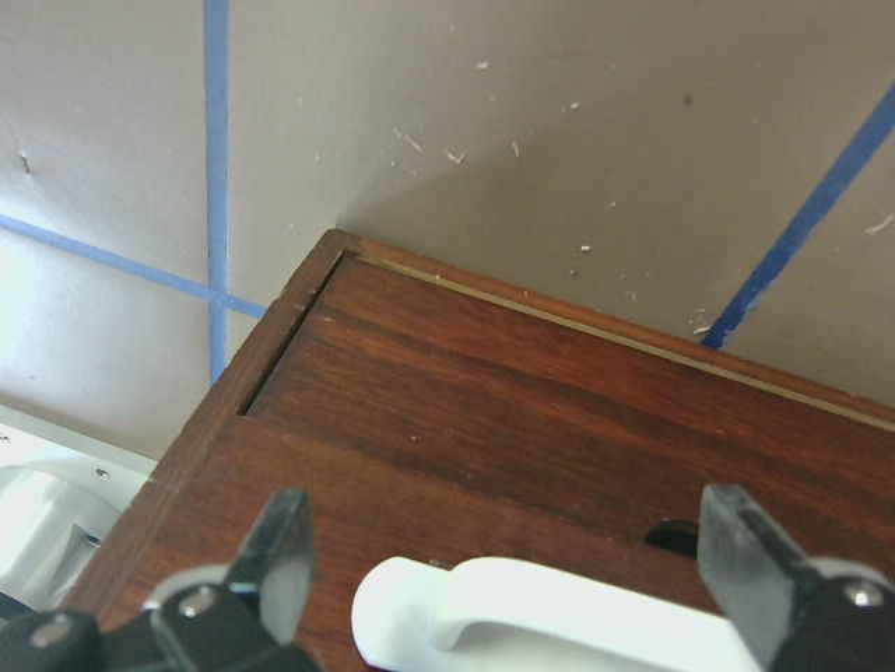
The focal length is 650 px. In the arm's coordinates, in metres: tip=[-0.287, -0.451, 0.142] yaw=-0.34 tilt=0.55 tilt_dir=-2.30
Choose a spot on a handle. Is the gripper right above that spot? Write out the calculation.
Handle: pixel (561, 609)
Going straight down, the gripper lands at: (571, 200)
Offset right in the picture: about 0.017 m
Offset up in the picture: about -0.033 m
Picture right, in the arm's axes = (cos(yaw), sin(yaw)) = (cos(-0.34), sin(-0.34)) = (0.943, -0.333)
Picture up, in the arm's axes = (-sin(yaw), cos(yaw)) = (0.333, 0.943)
Move = offset right * picture right + offset up * picture up = 0.017 * (0.943, -0.333) + (-0.033) * (0.333, 0.943) = (0.005, -0.037) m
Target = tip + move = (-0.287, -0.451) + (0.005, -0.037) = (-0.282, -0.488) m
Distance to move = sqrt(0.005^2 + (-0.037)^2) = 0.037 m
Lined up (within 0.02 m)? 0.037 >= 0.02, so no
